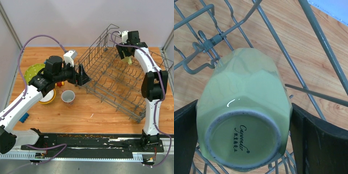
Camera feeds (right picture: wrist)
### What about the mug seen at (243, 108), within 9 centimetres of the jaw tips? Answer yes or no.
yes

